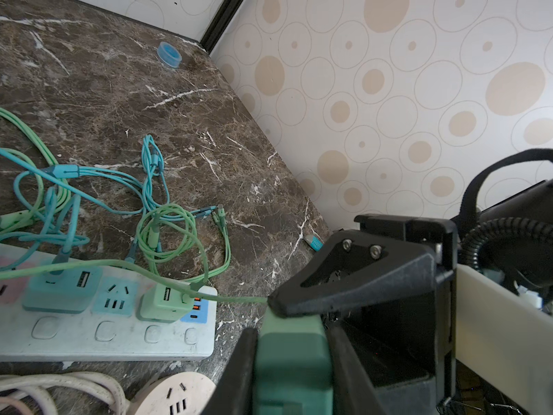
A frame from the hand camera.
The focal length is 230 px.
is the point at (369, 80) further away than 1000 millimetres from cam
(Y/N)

N.

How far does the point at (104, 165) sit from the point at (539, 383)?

approx 439 millimetres

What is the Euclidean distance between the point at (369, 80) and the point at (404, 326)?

653 millimetres

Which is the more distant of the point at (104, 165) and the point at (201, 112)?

The point at (201, 112) lies farther out.

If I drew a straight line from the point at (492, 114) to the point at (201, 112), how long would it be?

It's about 699 millimetres.

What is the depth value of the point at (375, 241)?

I'd say 129 millimetres.

